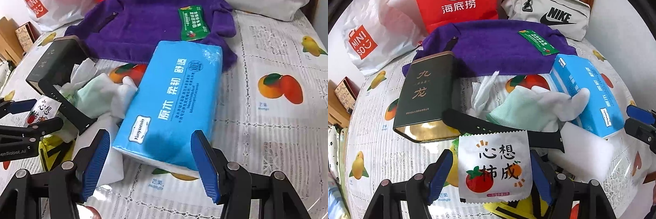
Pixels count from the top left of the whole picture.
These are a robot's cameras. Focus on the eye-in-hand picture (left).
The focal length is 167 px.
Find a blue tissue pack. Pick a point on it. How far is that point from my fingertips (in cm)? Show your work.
Where the fingertips would meet: at (151, 136), depth ≈ 12.9 cm
Blue tissue pack: at (169, 101), depth ≈ 16.3 cm
Ahead = object depth - fingertip depth = 16.3 - 12.9 = 3.4 cm
Right of the fingertips ≈ 1.7 cm
Down from the fingertips ≈ -2.6 cm
Total distance = √(ahead² + right² + down²) = √(3.4² + 1.7² + (-2.6)²) = 4.6 cm
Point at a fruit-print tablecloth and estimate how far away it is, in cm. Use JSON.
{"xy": [282, 122], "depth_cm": 16.7}
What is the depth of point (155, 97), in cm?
17.0
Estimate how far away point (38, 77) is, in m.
0.25
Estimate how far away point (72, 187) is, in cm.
6.2
